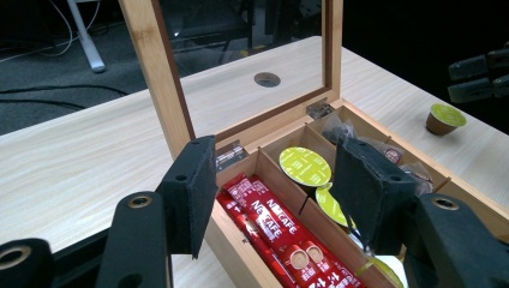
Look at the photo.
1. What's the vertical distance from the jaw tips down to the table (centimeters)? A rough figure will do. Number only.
18
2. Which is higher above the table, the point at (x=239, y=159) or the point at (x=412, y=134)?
point at (x=239, y=159)
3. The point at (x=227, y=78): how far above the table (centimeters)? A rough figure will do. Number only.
13
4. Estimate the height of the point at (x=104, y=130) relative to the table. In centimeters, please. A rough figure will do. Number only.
0
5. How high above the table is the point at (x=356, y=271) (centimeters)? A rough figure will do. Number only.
5
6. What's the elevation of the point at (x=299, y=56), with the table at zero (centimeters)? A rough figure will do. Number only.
13
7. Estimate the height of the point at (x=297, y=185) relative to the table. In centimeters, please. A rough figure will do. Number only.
7
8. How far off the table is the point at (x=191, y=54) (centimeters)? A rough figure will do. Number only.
16
